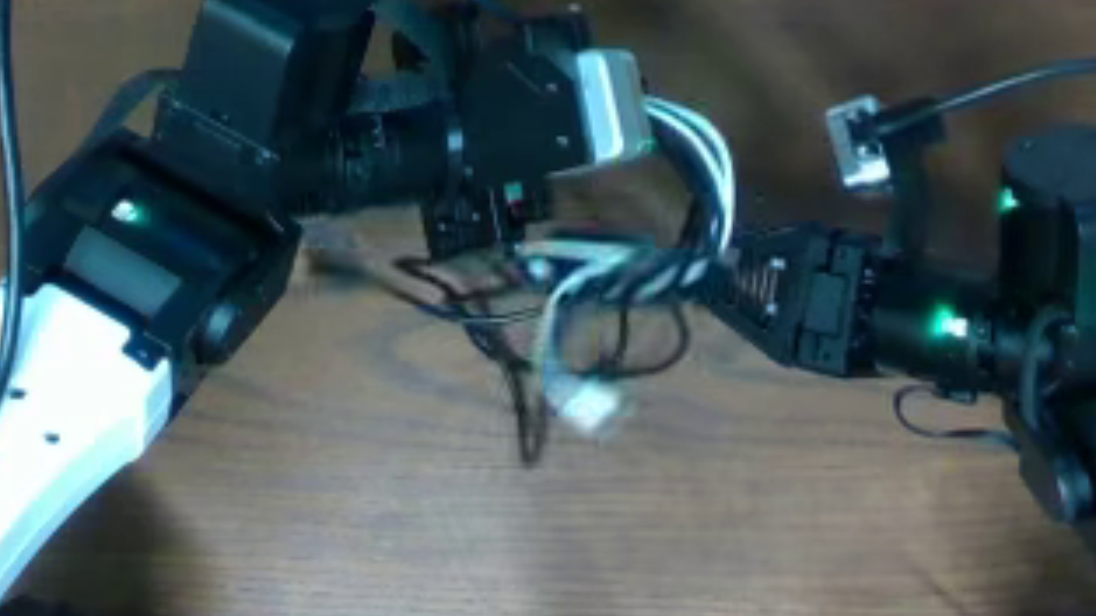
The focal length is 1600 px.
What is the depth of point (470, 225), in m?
0.636
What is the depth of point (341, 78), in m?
0.562
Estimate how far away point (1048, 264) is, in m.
0.653
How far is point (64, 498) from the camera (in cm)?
51.0
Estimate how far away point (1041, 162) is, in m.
0.655
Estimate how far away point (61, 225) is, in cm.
53.2
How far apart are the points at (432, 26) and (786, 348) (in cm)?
22.8
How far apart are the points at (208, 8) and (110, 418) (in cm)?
13.4
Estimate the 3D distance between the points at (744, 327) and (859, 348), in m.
0.056
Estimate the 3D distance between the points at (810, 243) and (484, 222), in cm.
18.4
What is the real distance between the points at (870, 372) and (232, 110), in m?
0.351
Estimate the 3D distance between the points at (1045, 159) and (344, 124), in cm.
28.9
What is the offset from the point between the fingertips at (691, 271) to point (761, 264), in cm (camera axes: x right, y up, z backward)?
3.5, 0.3, 0.0
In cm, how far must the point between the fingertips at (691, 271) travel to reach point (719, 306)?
3.9
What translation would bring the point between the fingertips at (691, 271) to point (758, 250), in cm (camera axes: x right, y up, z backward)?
2.4, 1.5, 4.6
